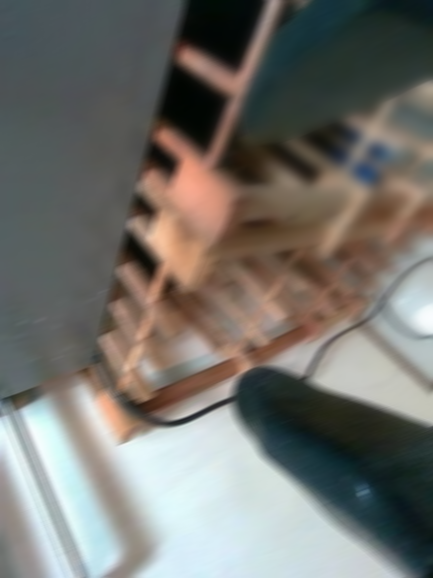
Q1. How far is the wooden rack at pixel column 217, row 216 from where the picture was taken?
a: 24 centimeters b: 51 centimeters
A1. a

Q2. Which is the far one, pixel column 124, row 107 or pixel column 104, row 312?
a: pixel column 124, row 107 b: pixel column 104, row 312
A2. b

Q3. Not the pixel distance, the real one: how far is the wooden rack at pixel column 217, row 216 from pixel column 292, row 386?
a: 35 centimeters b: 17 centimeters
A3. b

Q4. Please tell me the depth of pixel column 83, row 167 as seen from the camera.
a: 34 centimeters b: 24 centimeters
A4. b

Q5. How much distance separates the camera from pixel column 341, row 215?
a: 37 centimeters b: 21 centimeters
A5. a

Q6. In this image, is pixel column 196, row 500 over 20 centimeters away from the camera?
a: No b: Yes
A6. b

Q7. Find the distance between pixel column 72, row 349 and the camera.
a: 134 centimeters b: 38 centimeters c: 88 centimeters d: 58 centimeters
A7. b

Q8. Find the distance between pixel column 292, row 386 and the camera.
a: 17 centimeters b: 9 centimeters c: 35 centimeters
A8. b

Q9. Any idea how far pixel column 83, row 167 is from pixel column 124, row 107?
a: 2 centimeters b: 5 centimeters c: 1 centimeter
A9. b

